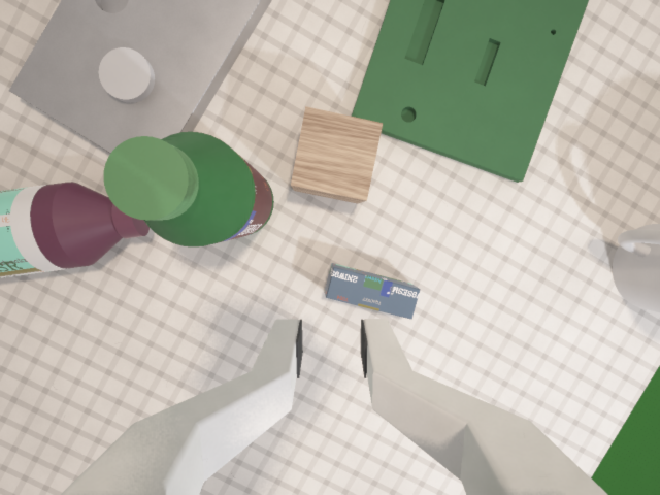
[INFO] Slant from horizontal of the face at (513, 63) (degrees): 0
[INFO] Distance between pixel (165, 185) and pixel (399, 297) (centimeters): 21
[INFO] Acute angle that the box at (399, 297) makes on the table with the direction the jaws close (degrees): 15
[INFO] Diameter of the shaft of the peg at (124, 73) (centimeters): 4
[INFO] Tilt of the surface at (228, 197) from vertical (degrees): 24
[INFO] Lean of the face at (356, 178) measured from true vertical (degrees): 90
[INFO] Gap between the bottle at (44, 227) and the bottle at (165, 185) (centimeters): 4
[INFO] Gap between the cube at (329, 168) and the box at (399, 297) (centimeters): 5
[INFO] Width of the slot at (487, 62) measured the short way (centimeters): 1
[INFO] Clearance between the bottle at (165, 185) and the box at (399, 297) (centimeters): 6
